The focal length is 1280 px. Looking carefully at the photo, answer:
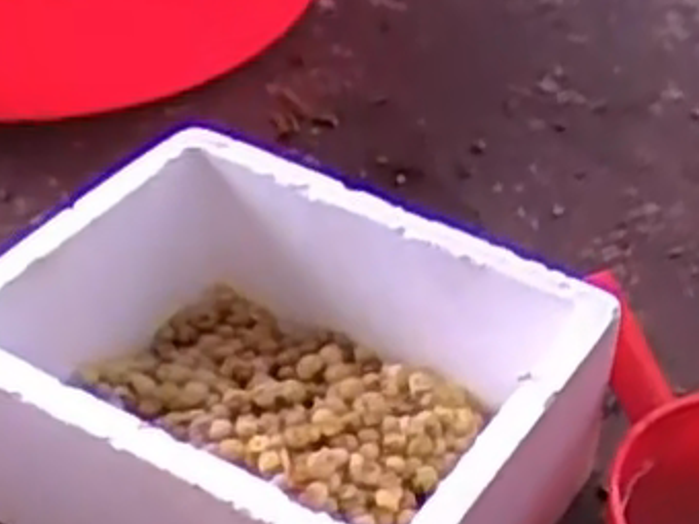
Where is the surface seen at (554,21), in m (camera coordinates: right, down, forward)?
(0.230, -0.272, 1.438)

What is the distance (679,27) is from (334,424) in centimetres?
79.2

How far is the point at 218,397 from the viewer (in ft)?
2.965

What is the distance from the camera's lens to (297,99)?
4.360 ft

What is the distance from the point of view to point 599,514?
36.19 inches

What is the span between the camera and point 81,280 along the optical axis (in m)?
0.889

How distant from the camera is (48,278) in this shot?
0.866 metres

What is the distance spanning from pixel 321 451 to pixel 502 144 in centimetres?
49.8

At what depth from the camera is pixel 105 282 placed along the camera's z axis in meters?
0.903

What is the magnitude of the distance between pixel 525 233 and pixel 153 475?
53.6 centimetres

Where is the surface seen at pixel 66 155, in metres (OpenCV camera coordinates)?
(-0.257, -0.098, 1.244)

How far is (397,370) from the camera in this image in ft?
3.044

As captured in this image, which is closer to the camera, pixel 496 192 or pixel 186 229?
pixel 186 229

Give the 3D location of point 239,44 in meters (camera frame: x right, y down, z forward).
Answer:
(-0.123, -0.251, 1.526)

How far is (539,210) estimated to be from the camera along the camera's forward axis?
46.36 inches

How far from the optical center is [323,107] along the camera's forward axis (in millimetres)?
1310

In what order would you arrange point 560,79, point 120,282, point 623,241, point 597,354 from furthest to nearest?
point 560,79 → point 623,241 → point 120,282 → point 597,354

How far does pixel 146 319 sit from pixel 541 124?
50.6cm

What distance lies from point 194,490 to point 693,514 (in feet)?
1.142

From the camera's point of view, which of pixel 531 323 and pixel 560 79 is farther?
pixel 560 79

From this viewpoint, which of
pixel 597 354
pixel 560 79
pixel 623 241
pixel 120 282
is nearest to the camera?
pixel 597 354

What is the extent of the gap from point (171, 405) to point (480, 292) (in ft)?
0.737

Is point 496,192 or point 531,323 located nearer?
point 531,323
